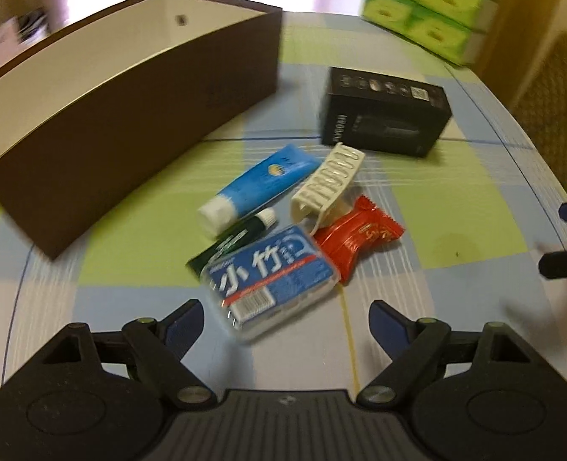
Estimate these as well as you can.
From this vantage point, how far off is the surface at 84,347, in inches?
2.9 inches
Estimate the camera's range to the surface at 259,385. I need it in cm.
19.4 centimetres
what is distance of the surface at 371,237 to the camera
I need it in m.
0.238 metres
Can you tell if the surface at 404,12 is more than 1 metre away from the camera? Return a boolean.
false
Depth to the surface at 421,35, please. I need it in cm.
50.1 centimetres
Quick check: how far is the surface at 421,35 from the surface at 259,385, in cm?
65.4 centimetres
